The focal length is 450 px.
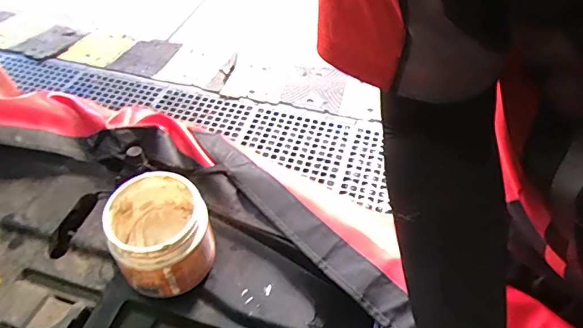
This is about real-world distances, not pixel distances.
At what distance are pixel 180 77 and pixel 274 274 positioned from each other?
5.215 feet

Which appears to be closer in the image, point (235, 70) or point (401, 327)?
point (401, 327)

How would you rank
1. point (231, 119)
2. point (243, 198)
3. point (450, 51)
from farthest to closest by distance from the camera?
1. point (231, 119)
2. point (243, 198)
3. point (450, 51)

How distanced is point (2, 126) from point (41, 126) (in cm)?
4.5

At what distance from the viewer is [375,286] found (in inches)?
17.30

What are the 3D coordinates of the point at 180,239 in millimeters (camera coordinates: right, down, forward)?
(-102, 69, 416)

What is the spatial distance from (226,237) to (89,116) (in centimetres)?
25.8

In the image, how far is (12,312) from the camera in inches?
17.75

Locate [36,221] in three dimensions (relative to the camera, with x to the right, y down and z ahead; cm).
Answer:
(-30.0, 6.7, 53.5)

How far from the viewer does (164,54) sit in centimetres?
209.0

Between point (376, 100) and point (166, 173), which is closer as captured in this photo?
point (166, 173)

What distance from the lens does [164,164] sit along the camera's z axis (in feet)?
1.754

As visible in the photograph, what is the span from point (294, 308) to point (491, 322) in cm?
19.7

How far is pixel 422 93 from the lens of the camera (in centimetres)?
30.3

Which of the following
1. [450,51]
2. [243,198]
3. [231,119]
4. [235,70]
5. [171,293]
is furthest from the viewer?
[235,70]

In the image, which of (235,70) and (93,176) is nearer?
(93,176)

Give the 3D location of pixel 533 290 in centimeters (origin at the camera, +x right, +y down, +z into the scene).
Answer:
(23.2, 12.1, 43.6)

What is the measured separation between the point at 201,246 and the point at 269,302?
9.5 cm

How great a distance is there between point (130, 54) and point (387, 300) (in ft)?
6.120

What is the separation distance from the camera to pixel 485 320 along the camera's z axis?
1.108 ft

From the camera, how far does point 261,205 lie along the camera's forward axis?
51.3 cm

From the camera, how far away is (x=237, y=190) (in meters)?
0.539

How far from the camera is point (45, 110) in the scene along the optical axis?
24.70 inches
